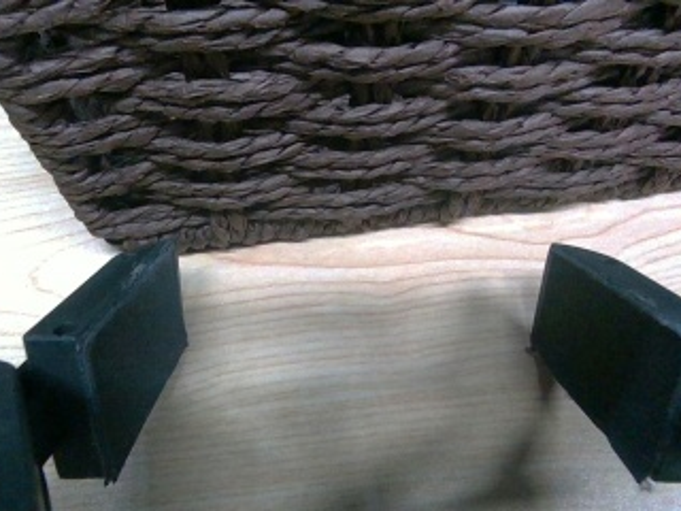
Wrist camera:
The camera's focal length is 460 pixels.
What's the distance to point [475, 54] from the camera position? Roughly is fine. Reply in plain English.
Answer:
The camera is 8 centimeters from point [475, 54].
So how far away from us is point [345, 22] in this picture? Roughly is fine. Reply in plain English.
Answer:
That's 7 centimeters.
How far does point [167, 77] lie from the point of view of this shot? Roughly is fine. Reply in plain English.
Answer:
Point [167, 77] sits about 8 centimeters away.
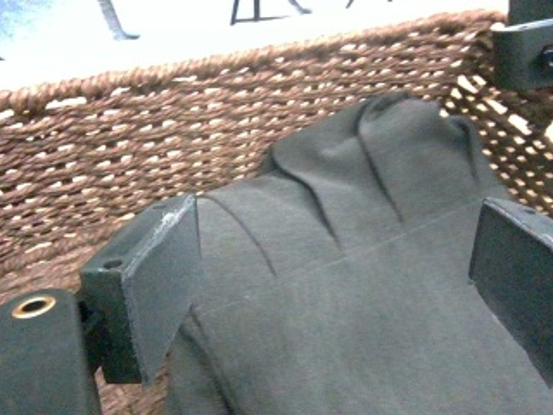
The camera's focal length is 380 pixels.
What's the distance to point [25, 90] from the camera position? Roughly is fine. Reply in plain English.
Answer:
The camera is 16 centimeters from point [25, 90].
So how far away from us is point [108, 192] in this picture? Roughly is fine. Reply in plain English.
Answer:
That's 23 centimeters.
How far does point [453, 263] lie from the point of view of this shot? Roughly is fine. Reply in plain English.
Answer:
Point [453, 263] sits about 21 centimeters away.
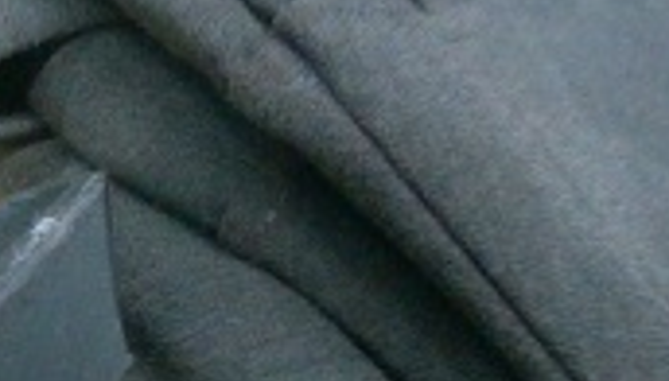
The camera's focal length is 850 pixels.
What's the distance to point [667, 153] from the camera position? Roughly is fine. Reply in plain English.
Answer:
The camera is 14 centimeters from point [667, 153].
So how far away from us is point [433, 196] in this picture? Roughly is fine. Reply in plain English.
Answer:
That's 9 centimeters.
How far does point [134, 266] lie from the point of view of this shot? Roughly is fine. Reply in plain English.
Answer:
Point [134, 266] sits about 10 centimeters away.
